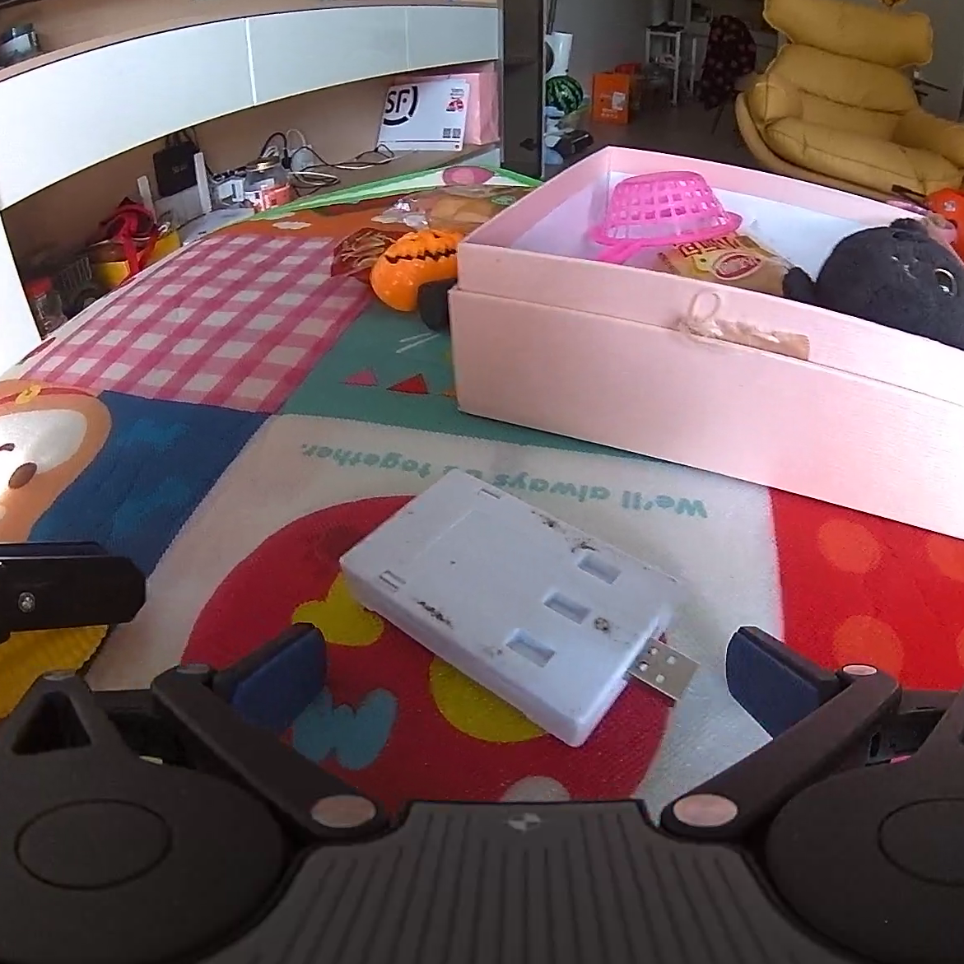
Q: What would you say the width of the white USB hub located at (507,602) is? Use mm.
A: ~42mm
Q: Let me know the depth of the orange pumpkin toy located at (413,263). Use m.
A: ~0.273m
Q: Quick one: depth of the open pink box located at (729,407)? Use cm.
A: ~18.4cm
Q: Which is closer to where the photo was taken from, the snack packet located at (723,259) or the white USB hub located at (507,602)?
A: the white USB hub
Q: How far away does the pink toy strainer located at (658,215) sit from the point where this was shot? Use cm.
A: ~27.2cm
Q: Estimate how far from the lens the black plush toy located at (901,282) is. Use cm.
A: ~16.0cm
